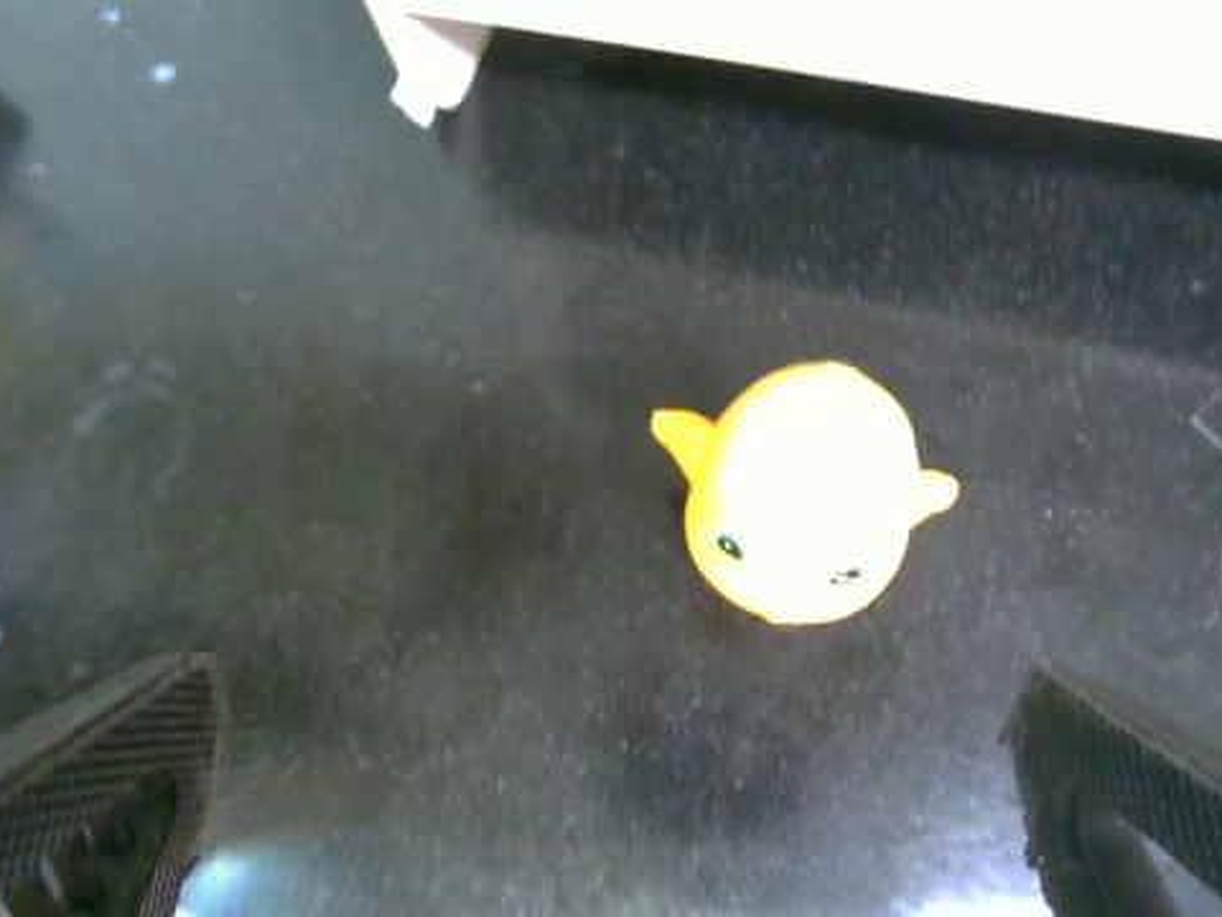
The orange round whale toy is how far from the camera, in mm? approximately 208 millimetres
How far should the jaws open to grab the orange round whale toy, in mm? approximately 67 millimetres
